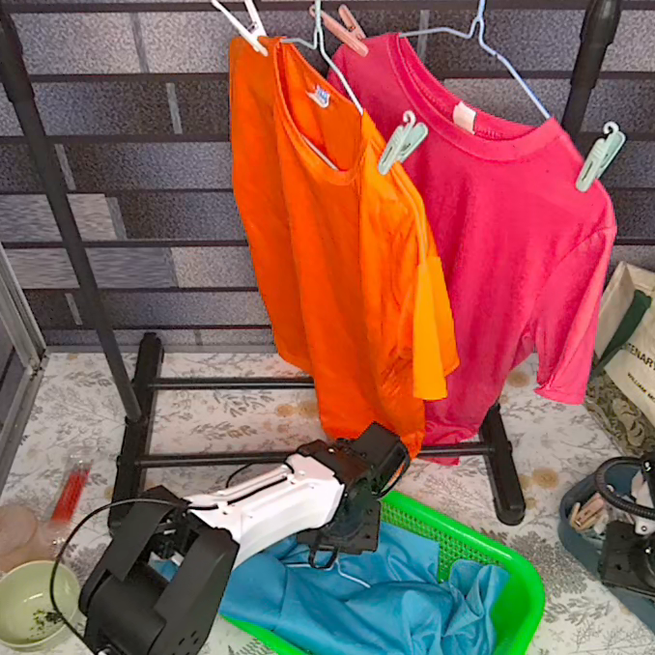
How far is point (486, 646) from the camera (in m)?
0.86
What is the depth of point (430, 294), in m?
0.66
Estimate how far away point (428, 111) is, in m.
0.76
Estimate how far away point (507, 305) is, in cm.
83.6
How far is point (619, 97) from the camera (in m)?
0.94
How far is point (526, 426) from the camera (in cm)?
113.4
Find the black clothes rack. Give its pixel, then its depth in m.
(497, 420), 1.113 m
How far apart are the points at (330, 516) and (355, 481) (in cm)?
4.4
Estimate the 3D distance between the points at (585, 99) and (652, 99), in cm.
28.5
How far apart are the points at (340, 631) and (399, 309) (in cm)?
39.7
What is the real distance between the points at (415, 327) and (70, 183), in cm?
63.5
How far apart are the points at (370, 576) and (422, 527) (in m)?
0.10
